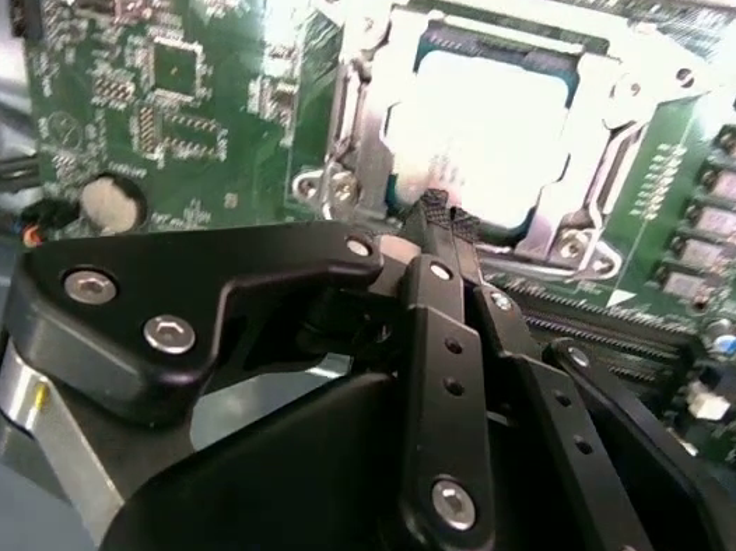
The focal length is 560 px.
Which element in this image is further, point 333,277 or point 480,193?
point 480,193

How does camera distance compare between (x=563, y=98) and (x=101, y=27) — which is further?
(x=101, y=27)

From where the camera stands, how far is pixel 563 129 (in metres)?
0.144

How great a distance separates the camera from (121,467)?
0.065 metres

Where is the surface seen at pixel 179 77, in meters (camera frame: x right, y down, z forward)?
(-0.057, -0.060, 0.169)

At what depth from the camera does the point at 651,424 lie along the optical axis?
4.04 inches

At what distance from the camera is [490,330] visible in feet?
0.363

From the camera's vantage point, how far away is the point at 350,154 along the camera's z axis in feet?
0.529

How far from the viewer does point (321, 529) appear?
0.062 m

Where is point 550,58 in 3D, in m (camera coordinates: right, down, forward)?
(0.046, -0.055, 0.138)

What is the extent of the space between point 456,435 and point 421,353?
0.017 m

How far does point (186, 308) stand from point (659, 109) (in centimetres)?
12.9

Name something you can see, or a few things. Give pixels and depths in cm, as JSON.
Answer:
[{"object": "silvery cpu cover", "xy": [602, 151], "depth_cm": 14.6}, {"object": "chip", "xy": [484, 116], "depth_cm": 14.6}]

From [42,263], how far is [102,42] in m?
0.123

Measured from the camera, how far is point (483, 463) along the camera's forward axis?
0.229ft

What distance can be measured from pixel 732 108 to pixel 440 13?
0.079 m

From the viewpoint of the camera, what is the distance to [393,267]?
121 millimetres

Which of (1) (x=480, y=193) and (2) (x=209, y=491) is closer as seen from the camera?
(2) (x=209, y=491)
